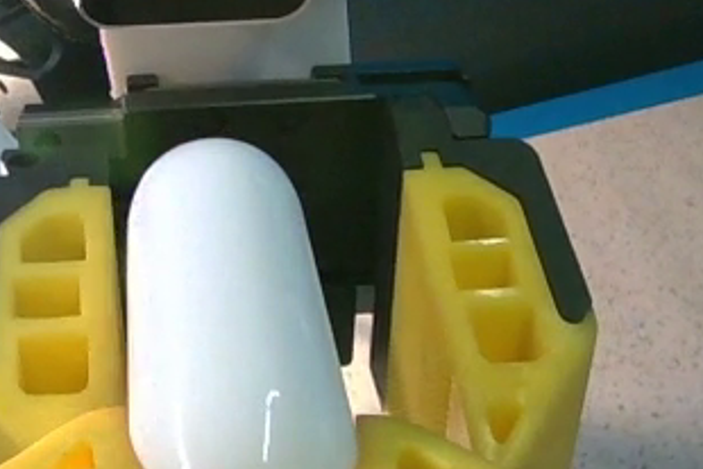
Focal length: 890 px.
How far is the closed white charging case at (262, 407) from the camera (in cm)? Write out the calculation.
Real size ≈ 2.1 cm
Edges: (128, 407), (348, 407)
Apparent size = 348 − 128 = 220 px
Depth = focal length × real size ÷ apparent size = 890 × 2.1 ÷ 220 = 8.5 cm
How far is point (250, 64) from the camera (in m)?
0.190
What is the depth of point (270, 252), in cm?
9.5
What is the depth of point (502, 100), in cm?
82.7
